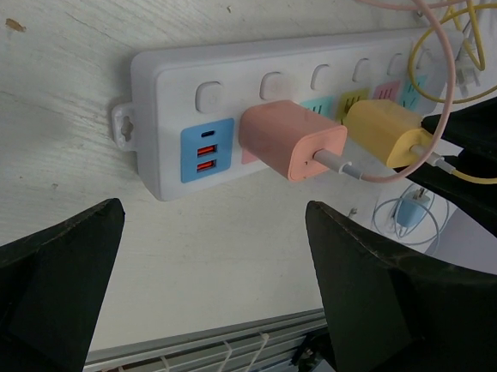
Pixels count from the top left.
### width of the yellow plug at (381, 126)?
approx. 4.7 cm

### Which lies at a shorter distance from the camera: the yellow plug at (381, 126) or the power strip?
the power strip

### In this picture, how far from the camera is the pink plug at (284, 133)?
approx. 16.8 cm

